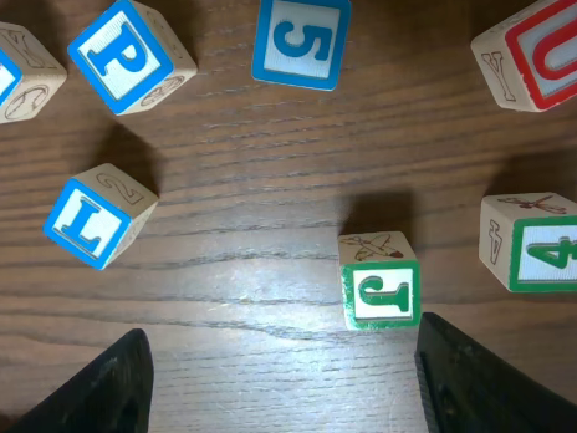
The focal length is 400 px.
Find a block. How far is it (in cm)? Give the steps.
Pixel: (305, 16)
Edge pixels: (256, 31), (343, 45)
Size in the image = √((343 - 256)² + (45 - 31)²) = 88 px
True size ≈ 3.0 cm
Distance = focal length · true size / size in the image = 400 · 3.0 / 88 = 13.6 cm
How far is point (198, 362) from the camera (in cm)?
21.6
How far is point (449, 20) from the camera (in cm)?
15.5
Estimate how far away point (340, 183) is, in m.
0.179
